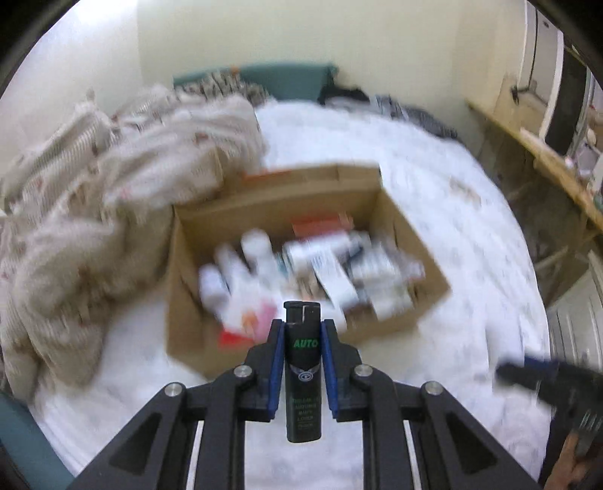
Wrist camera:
Operator: From the camera, how far is the black lighter at pixel (302, 371)?
A: 10.9 cm
B: 3.9 cm
C: 6.5 cm
D: 2.3 cm
Robot: A: 10.9 cm
Operator: From where this photo was taken, how far away is the surface at (296, 458)?
A: 18.2 cm
B: 29.1 cm
C: 74.6 cm
D: 46.6 cm
Robot: A: 18.2 cm
Operator: Is the surface at (192, 143) farther from the camera than the surface at (307, 404), or is it the other way around?
A: the surface at (192, 143)
B: the surface at (307, 404)
Robot: A: the surface at (192, 143)
Operator: Figure out the depth difference between the surface at (472, 235) and the closer surface at (113, 206)
A: 15.5 cm
B: 30.1 cm
C: 8.0 cm
Robot: A: 15.5 cm
Operator: Tell me how far into the scene the surface at (111, 305) sits, measured from the camera.
A: 27.7 cm
B: 46.5 cm
C: 78.0 cm
D: 130.9 cm
Robot: A: 27.7 cm
Operator: Estimate the camera's range to the surface at (130, 124).
A: 23.7 cm
B: 39.7 cm
C: 66.4 cm
Robot: B: 39.7 cm
